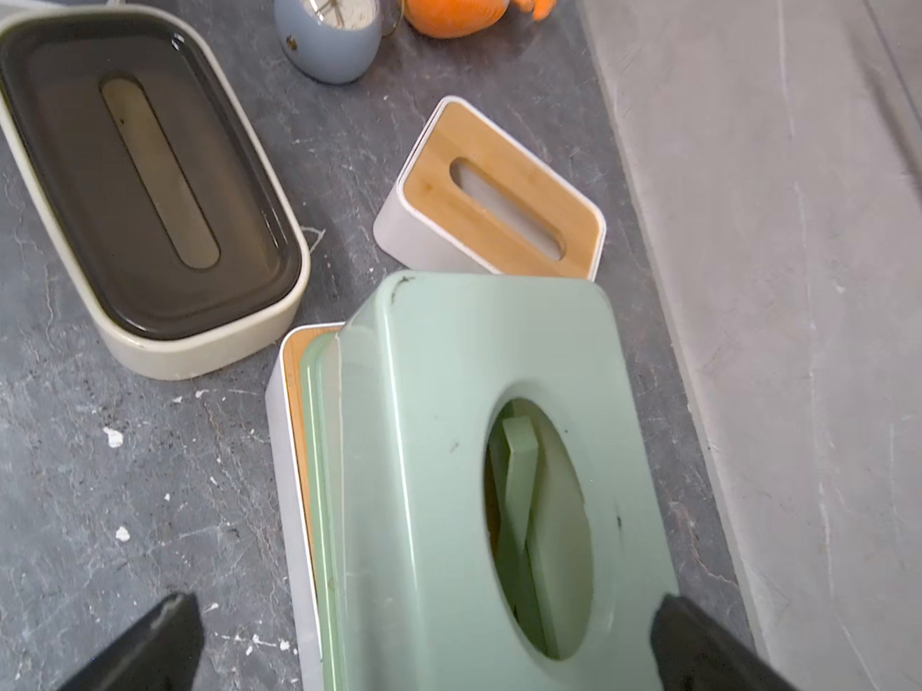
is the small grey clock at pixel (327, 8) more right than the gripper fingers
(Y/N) N.
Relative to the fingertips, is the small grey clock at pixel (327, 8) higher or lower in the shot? Higher.
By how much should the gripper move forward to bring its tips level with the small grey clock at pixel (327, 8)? 38.1 cm.
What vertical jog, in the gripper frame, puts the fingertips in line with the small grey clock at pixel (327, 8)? 14.7 cm up.
